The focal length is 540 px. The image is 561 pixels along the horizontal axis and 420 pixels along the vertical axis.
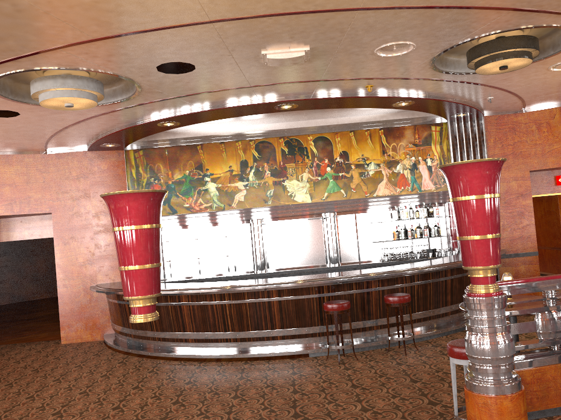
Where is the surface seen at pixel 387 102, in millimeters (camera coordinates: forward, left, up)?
(8186, -1637, 1641)

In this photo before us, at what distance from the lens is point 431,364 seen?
630 cm

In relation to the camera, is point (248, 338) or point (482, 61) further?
point (248, 338)

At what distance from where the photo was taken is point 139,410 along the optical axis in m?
5.58

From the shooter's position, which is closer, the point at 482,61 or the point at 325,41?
the point at 325,41

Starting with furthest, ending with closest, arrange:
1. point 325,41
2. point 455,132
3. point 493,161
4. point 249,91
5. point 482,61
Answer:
point 455,132
point 249,91
point 482,61
point 325,41
point 493,161

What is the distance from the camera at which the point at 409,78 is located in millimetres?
7118

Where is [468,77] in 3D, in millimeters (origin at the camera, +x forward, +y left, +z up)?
(7336, -2583, 1823)

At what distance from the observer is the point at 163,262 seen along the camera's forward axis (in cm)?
1051

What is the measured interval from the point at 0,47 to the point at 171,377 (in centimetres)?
423

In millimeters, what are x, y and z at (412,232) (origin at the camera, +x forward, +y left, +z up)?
(10312, -2558, -427)

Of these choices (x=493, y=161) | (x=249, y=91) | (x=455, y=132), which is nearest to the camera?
(x=493, y=161)

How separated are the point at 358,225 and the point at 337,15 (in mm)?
6134

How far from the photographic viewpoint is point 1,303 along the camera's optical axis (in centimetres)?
1968

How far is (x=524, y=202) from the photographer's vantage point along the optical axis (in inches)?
393

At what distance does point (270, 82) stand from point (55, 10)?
3.02 m

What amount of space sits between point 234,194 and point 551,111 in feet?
20.1

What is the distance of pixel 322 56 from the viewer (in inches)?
233

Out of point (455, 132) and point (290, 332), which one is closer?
point (290, 332)

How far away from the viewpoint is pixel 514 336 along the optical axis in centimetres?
440

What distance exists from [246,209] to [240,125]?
1.60 m

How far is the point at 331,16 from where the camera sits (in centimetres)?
482

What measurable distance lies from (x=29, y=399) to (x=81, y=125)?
399cm
